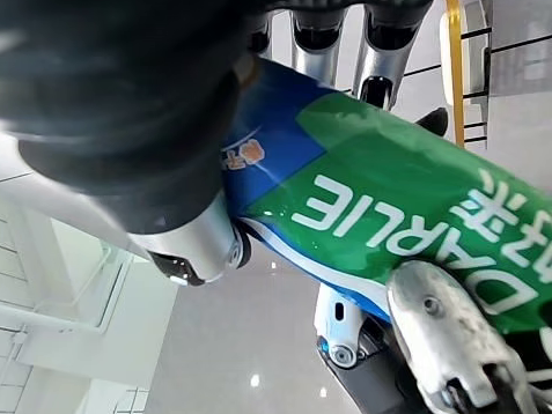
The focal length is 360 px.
[INFO] farthest of point (x=458, y=376) and point (x=135, y=185): point (x=458, y=376)
[INFO] camera-nearest of point (x=270, y=222) and point (x=168, y=212): point (x=168, y=212)
[INFO] nearest pick (point (x=512, y=258), point (x=373, y=83)): point (x=512, y=258)
